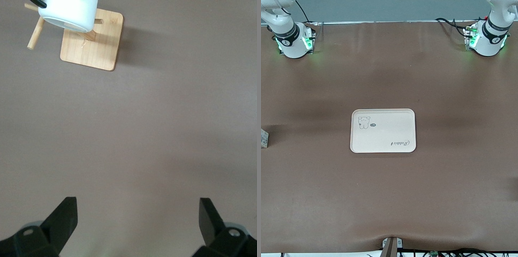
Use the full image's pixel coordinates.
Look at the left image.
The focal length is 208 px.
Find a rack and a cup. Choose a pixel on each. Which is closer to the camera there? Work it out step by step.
Rack: pixel (92, 40), depth ≈ 58.7 cm
Cup: pixel (69, 12), depth ≈ 32.0 cm
Comparison: 32.0 < 58.7
Closer: cup
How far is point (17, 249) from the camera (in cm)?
9.3
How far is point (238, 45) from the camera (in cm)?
58.3
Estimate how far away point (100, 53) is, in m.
0.595
